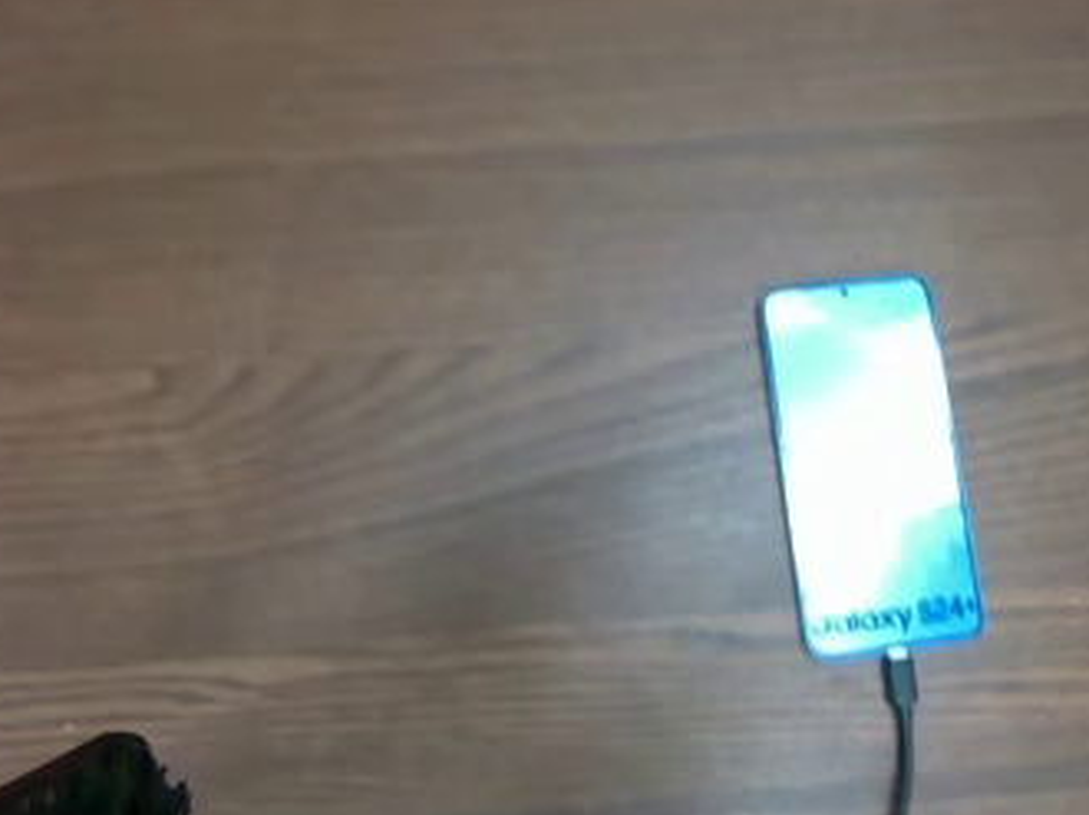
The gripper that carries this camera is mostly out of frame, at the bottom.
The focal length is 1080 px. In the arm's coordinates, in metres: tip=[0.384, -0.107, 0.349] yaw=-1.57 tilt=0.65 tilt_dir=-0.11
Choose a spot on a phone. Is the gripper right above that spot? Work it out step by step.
Phone: pixel (856, 364)
Where the gripper would land: (615, 664)
Gap right in the picture ≈ 0.100 m
Gap up in the picture ≈ 0.127 m
Picture right, in the arm's axes = (cos(yaw), sin(yaw)) = (cos(-1.57), sin(-1.57)) = (0.001, -1.000)
Picture up, in the arm's axes = (-sin(yaw), cos(yaw)) = (1.000, 0.001)
Move = gap right × picture right + gap up × picture up = 0.100 × (0.001, -1.000) + 0.127 × (1.000, 0.001) = (0.127, -0.100) m
Goal = tip + move = (0.384, -0.107) + (0.127, -0.100) = (0.511, -0.207) m
Distance to move = √(0.127² + (-0.100)²) = 0.162 m
Lined up (within 0.02 m)? 0.162 ≥ 0.02, so no
